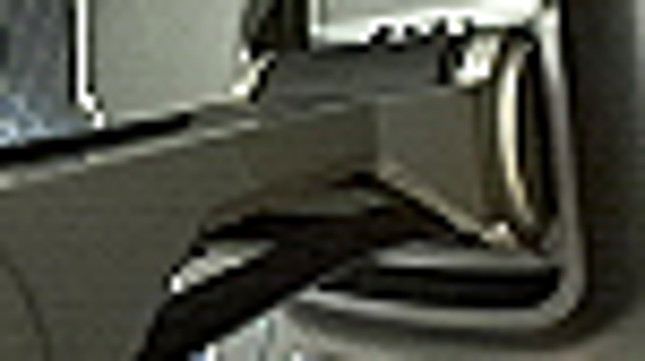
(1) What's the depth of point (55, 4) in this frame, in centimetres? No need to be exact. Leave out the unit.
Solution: 107
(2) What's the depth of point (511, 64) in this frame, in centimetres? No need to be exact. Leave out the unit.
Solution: 41
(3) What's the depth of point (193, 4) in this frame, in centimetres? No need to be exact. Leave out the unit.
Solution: 60
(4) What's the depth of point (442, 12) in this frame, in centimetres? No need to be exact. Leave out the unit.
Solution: 52
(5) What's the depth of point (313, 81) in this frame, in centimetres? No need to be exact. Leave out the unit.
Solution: 44
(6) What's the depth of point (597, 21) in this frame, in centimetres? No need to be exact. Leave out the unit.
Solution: 45
